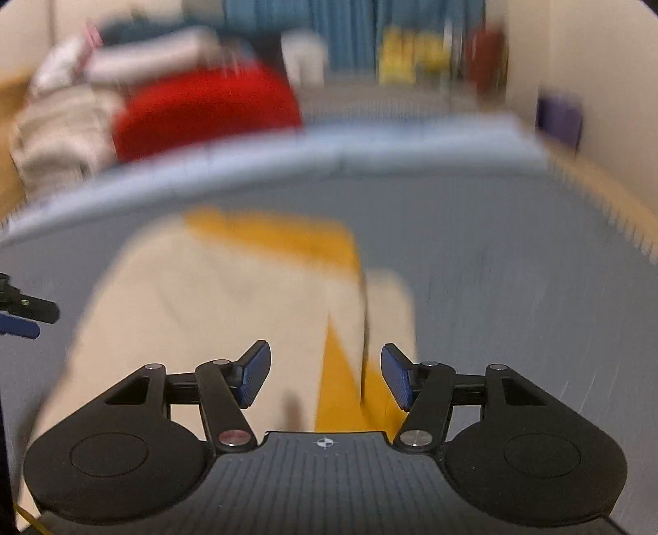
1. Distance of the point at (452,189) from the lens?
In this image, the depth of the point at (452,189) is roughly 57.2 centimeters.
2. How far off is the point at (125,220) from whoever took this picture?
From the lens, the point at (125,220) is about 55.5 centimeters away.
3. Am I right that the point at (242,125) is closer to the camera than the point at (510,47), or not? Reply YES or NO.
YES
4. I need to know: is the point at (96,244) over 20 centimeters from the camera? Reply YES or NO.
YES
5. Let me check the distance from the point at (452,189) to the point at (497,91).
The actual distance between the point at (452,189) and the point at (497,91) is close to 93.2 centimeters.
